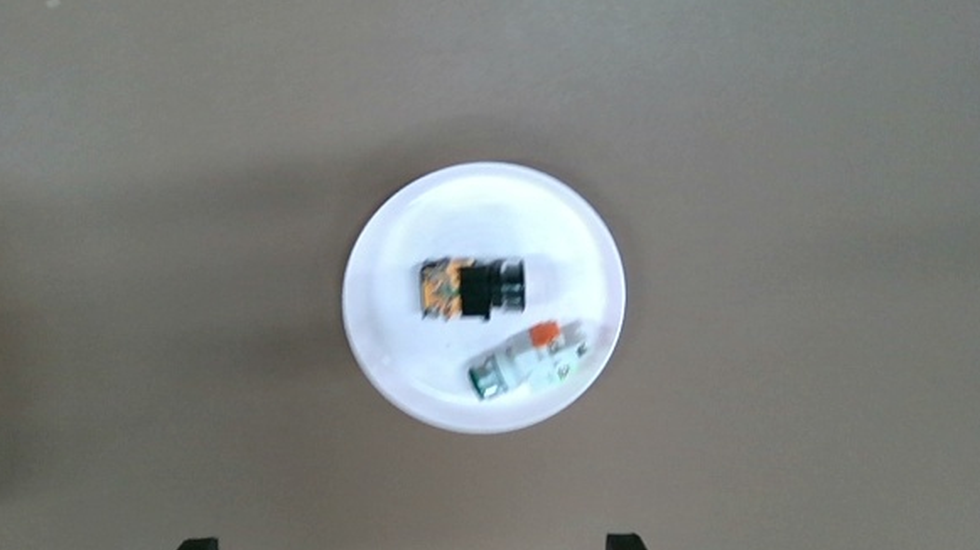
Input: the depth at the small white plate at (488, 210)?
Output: Approximately 42.4 centimetres.
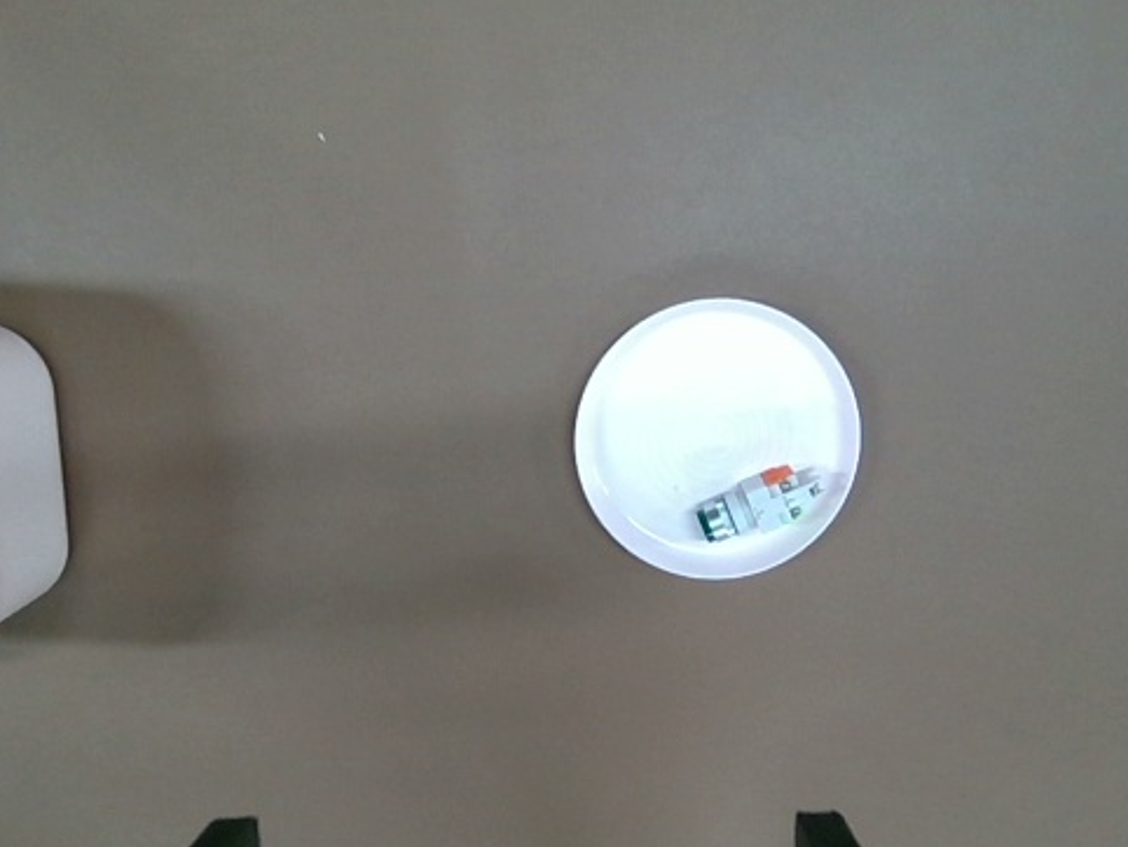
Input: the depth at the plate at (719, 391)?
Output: Approximately 59.6 centimetres.
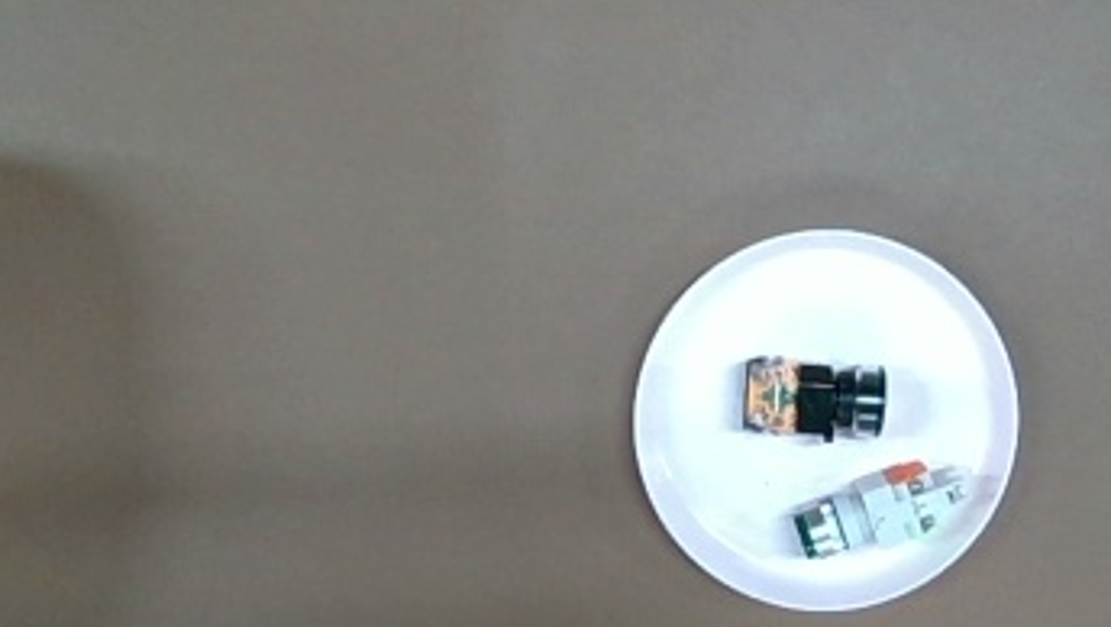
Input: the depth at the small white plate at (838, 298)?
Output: Approximately 60.8 centimetres.
